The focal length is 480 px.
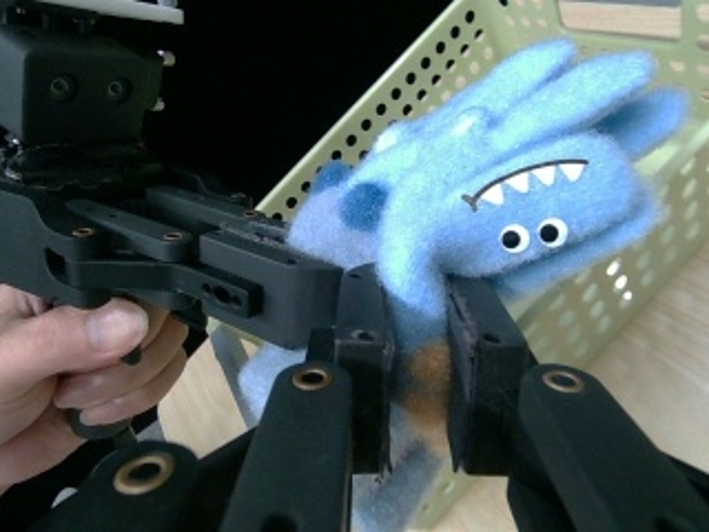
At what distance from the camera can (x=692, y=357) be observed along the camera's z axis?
212 millimetres

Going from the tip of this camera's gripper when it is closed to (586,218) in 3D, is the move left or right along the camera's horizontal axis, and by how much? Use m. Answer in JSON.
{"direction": "right", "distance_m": 0.030}

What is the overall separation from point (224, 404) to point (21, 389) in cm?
21.9

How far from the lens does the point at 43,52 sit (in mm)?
148

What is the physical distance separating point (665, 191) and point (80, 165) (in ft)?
0.718

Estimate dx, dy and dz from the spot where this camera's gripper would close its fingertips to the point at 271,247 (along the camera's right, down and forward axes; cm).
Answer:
(-3.2, -1.1, 1.5)

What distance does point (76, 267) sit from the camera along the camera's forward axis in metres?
0.125

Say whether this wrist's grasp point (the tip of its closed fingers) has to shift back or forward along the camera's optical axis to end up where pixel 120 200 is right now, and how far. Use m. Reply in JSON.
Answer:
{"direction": "forward", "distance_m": 0.054}

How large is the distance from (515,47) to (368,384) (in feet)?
1.137

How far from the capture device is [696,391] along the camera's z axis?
20.4 cm

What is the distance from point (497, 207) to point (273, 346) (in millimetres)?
68

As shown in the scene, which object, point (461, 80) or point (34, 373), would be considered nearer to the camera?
point (34, 373)

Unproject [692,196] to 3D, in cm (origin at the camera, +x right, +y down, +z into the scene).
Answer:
(14.3, -3.0, 20.1)

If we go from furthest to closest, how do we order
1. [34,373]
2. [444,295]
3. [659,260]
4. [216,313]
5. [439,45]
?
[439,45] > [659,260] > [34,373] > [216,313] > [444,295]

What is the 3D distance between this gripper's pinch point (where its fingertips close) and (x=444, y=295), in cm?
2.4

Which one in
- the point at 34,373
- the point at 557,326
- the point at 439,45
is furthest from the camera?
the point at 439,45

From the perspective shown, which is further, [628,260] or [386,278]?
[628,260]

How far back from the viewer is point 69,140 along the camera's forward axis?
0.550ft

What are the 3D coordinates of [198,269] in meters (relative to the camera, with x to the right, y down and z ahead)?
(-0.041, 0.001, 0.128)

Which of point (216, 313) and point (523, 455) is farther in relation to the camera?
point (216, 313)

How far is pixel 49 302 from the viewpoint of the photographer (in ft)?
0.584

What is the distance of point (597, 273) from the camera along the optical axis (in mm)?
190

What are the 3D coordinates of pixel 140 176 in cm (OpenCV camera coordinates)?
(-7.7, -3.2, 17.4)

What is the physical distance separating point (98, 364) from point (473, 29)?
319 millimetres

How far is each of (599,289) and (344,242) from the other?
0.456ft

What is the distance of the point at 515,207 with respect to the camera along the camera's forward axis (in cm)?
8.6

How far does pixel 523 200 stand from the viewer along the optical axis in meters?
0.086
